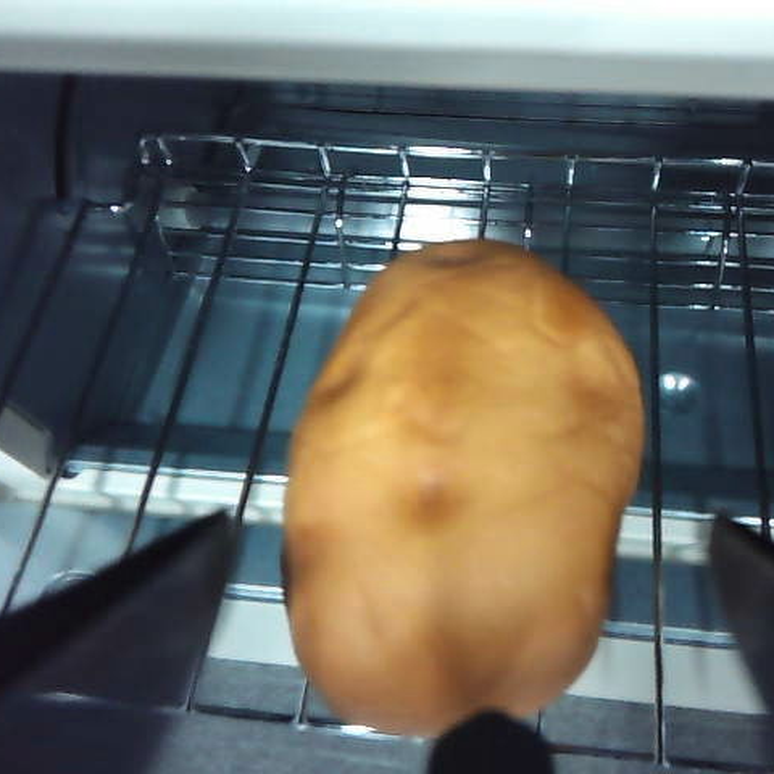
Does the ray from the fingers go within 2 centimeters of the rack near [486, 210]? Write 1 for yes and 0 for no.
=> 0
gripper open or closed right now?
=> It's open, with the fingers spread wide apart.
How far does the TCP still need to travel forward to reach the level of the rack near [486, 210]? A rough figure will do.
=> 16 centimeters
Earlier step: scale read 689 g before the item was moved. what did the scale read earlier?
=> 689 g
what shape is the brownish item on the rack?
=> It's a rounded, lumpy oval, like a potato.
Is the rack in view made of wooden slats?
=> No, it's made of thin metal wires.
